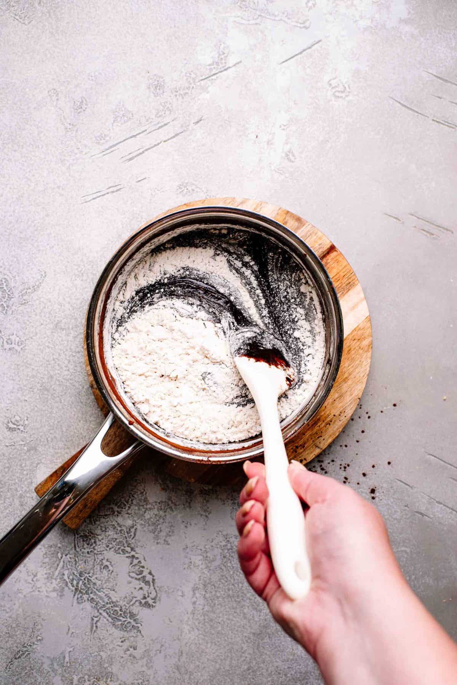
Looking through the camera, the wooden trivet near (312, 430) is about 49.7 centimeters away.
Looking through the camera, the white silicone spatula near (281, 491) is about 38.5 centimeters away.
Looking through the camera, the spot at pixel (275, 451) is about 41.2 centimeters away.
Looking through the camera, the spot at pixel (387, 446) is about 53.2 centimeters away.
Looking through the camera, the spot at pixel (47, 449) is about 53.0 centimeters away.
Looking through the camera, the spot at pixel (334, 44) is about 53.6 centimeters away.
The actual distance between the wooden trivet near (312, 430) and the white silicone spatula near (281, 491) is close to 11.9 centimeters.
